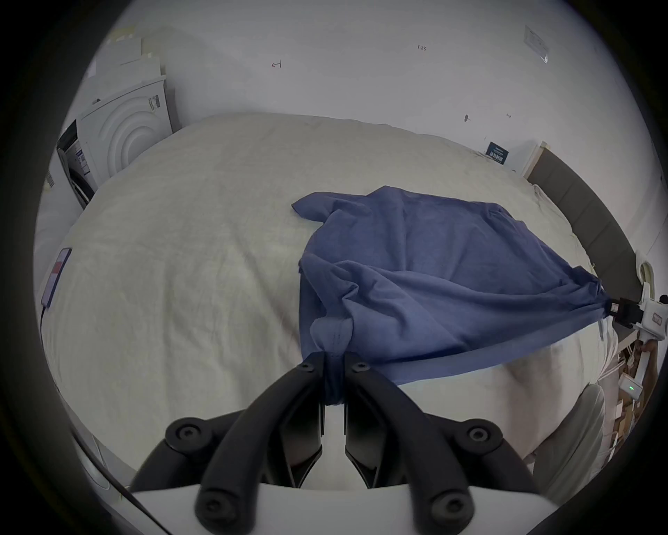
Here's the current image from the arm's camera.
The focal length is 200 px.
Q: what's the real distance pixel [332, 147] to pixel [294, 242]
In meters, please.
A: I'd say 0.347 m.
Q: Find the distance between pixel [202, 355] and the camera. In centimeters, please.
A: 15.7 cm, roughly.
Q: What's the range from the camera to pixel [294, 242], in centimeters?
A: 25.1 cm, roughly.
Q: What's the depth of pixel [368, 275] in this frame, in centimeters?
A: Around 17.1 cm.
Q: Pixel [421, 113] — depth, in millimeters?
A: Close to 732 mm.
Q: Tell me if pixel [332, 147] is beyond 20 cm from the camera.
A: yes
